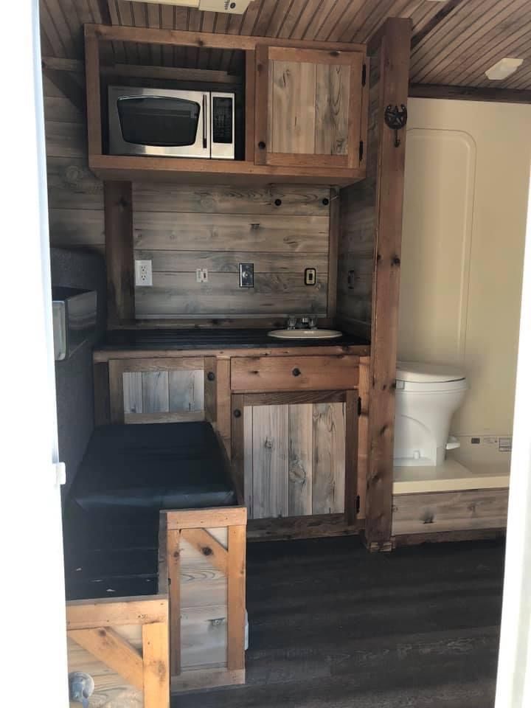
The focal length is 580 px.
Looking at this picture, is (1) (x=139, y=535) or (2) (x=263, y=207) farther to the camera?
(2) (x=263, y=207)

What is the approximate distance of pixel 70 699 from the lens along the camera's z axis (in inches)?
48.6

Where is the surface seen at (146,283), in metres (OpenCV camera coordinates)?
(-0.61, -0.36, 2.99)

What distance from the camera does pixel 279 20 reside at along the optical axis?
2293mm

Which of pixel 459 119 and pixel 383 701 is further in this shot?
pixel 459 119

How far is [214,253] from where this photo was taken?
3049 mm

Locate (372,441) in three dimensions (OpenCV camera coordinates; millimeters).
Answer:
(479, 393, 2613)

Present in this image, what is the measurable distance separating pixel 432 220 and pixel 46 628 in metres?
2.72

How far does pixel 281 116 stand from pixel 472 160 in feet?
3.77

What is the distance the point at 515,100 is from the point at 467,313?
3.71ft

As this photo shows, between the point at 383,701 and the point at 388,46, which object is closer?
the point at 383,701

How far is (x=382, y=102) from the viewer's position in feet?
7.86

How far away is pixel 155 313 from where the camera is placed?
9.91 feet

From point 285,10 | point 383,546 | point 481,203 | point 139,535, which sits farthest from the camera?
point 481,203

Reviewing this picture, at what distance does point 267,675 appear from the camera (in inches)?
72.2

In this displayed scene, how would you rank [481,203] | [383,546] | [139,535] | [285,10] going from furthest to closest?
[481,203] → [383,546] → [285,10] → [139,535]

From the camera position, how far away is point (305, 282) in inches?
124

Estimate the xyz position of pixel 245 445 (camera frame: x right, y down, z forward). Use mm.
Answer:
(-87, 409, 2594)

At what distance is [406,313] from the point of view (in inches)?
122

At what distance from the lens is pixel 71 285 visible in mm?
1888

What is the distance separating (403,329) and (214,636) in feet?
6.27

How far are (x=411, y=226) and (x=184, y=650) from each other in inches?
89.6

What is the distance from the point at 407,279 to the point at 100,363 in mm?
1643
